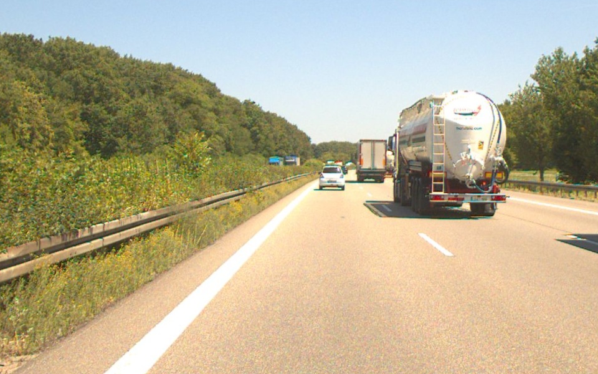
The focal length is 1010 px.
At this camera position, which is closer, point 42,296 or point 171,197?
point 42,296

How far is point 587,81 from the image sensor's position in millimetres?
73118

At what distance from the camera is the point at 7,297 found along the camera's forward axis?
958 centimetres

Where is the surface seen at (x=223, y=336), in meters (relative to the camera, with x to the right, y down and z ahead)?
(-0.67, 1.27, 9.06)

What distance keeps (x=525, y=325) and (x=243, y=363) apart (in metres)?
3.17

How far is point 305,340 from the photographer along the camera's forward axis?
350 inches

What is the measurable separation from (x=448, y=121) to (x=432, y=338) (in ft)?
68.1

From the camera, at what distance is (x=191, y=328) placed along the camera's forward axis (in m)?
9.48

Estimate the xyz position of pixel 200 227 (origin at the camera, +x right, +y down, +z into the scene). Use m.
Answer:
(-1.88, 0.74, 19.48)

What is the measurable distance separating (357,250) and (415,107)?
62.6 ft

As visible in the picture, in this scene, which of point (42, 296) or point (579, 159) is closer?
point (42, 296)

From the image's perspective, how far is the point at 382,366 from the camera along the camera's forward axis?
25.4 feet

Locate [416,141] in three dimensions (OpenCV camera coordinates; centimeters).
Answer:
(407, -150, 3466)

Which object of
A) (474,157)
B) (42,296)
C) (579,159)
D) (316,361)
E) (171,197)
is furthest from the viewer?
(579,159)

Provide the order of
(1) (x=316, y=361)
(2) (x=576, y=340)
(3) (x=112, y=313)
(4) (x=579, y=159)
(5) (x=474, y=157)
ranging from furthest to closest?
(4) (x=579, y=159), (5) (x=474, y=157), (3) (x=112, y=313), (2) (x=576, y=340), (1) (x=316, y=361)

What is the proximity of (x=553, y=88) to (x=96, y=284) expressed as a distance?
7067 centimetres

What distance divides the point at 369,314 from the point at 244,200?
70.7 feet

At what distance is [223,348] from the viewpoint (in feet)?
27.9

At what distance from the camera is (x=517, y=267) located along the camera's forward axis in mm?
15342

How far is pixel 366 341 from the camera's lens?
8747mm

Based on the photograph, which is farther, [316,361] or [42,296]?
[42,296]

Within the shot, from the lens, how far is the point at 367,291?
12395mm

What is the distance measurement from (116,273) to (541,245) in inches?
398
